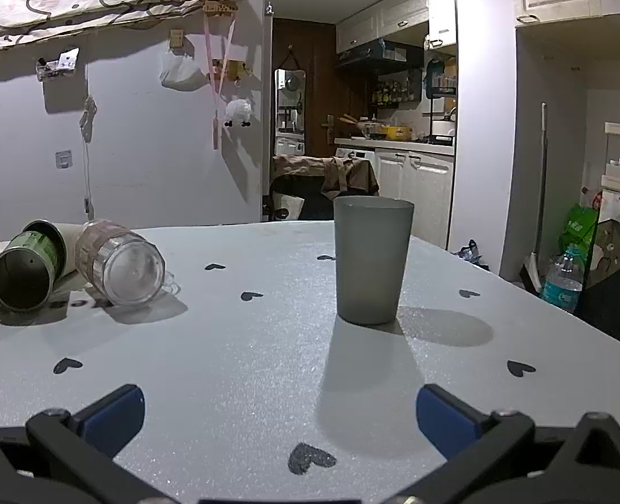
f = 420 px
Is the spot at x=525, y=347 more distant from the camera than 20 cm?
yes

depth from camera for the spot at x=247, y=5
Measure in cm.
123.2 cm

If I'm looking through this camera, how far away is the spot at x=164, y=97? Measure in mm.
1241 mm

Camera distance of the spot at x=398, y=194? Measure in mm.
2629 mm

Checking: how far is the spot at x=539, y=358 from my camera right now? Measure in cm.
33.1 cm

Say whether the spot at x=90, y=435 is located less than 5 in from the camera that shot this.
yes

